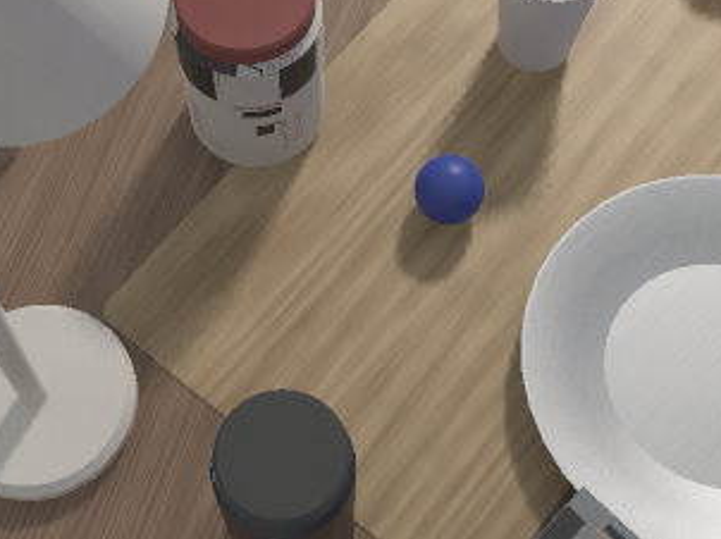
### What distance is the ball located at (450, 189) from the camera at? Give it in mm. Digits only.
792

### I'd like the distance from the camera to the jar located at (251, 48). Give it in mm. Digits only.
721

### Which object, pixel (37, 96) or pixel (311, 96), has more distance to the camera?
pixel (311, 96)

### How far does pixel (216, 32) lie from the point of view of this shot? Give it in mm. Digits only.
725

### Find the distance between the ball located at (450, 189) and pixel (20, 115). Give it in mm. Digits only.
298

